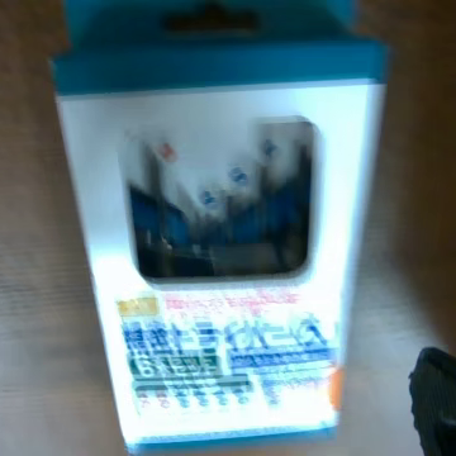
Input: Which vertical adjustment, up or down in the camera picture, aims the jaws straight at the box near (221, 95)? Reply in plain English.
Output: Up, in its own frame.
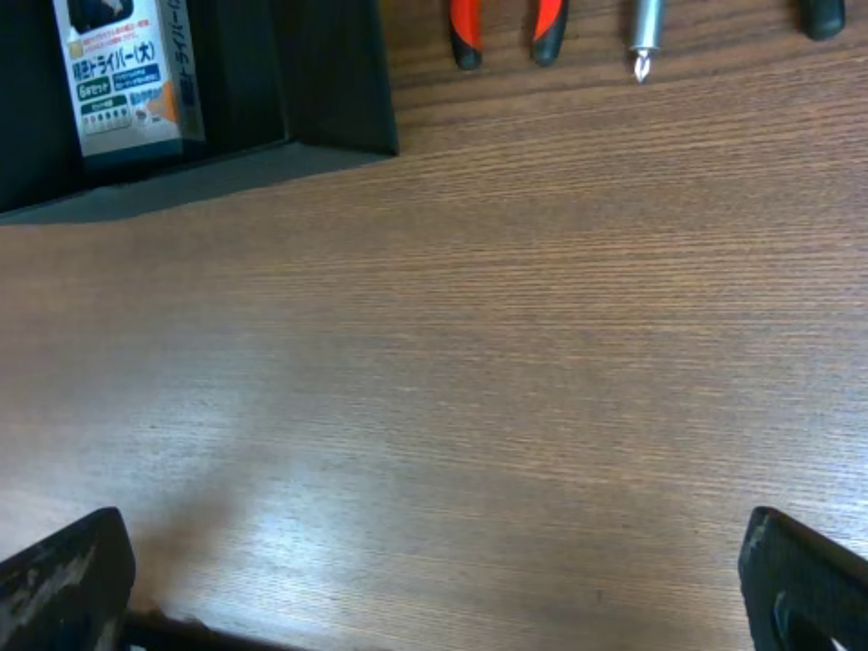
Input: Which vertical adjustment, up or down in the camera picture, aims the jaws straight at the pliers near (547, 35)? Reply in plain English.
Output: Up, in its own frame.
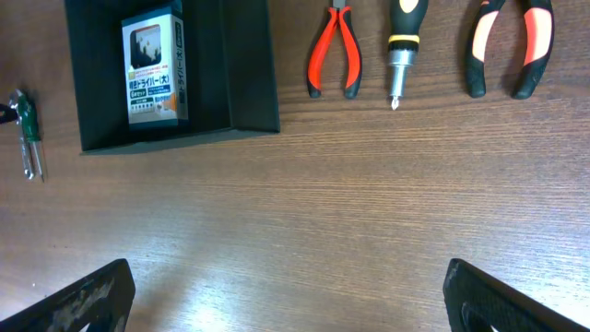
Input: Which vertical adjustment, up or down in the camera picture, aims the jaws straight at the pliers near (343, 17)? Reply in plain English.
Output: Up, in its own frame.
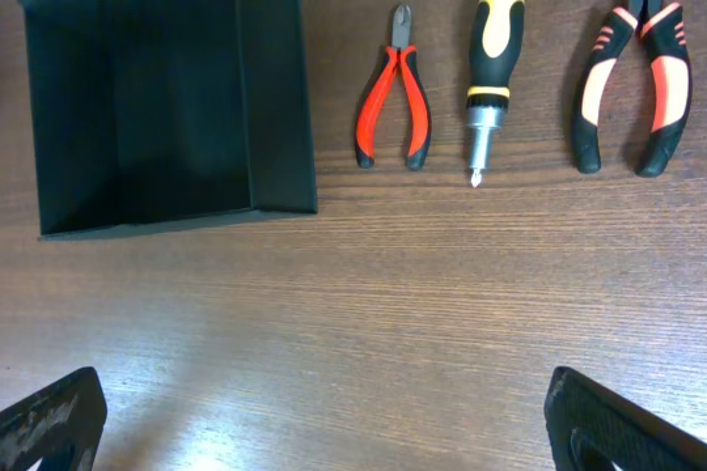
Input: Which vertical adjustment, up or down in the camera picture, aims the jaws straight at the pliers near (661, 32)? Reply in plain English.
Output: Up, in its own frame.
